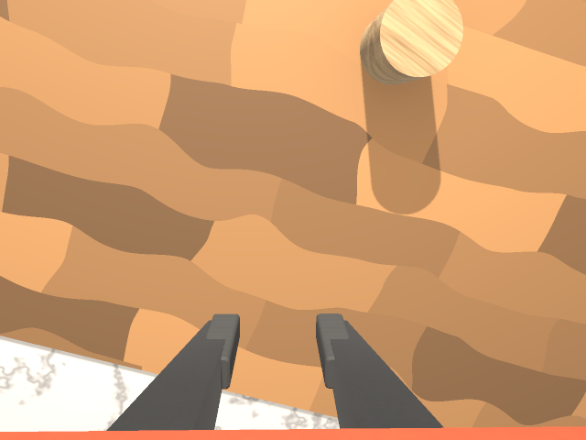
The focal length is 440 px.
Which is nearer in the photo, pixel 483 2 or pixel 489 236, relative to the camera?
pixel 483 2

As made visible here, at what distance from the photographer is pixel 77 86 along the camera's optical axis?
211 millimetres

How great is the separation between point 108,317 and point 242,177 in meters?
0.106

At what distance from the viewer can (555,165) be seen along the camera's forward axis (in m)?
0.231

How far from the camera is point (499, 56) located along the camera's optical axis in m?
0.217

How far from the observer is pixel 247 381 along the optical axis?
0.819 feet

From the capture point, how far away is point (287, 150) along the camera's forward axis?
0.729ft

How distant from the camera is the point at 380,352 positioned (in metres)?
0.250

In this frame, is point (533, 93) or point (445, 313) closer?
point (533, 93)

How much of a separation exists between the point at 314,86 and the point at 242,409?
185mm

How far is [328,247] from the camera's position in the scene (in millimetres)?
235

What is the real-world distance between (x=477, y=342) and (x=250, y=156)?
0.544 ft

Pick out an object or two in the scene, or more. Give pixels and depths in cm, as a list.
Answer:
- cylinder (411,40): 17.5 cm

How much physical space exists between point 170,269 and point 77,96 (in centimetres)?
9.7

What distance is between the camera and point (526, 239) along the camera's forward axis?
239 mm

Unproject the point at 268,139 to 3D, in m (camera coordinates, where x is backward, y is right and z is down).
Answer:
(-0.221, -0.012, -0.040)

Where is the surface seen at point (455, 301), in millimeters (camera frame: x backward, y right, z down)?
(-245, 91, 45)
